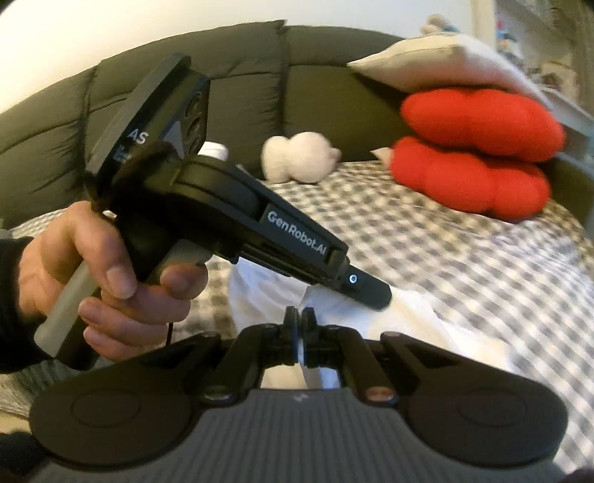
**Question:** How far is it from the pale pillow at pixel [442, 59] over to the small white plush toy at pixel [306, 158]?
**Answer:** about 0.328 m

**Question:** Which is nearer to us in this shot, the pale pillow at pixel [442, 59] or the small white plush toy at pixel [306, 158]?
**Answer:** the pale pillow

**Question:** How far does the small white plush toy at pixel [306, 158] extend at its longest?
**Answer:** about 0.171 m

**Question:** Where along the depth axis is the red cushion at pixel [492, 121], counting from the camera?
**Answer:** about 0.333 m

